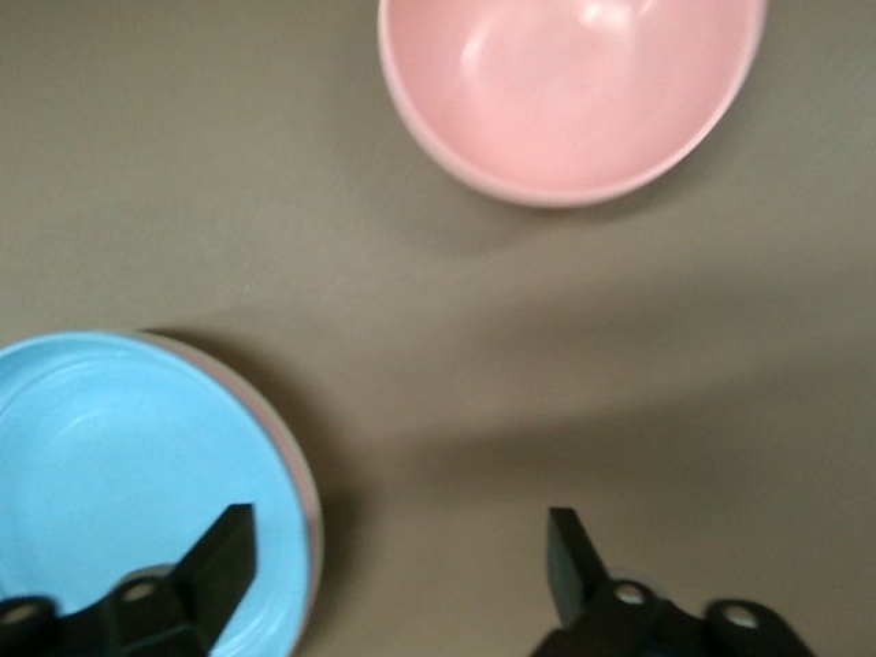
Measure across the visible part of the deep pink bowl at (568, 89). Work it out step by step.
True size ≈ 12.1 cm
Opposite edges: (394, 104), (730, 104)
Apparent size = 730 − 394 = 336 px
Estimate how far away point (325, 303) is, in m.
0.26
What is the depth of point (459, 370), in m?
0.26
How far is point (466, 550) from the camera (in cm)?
27.2
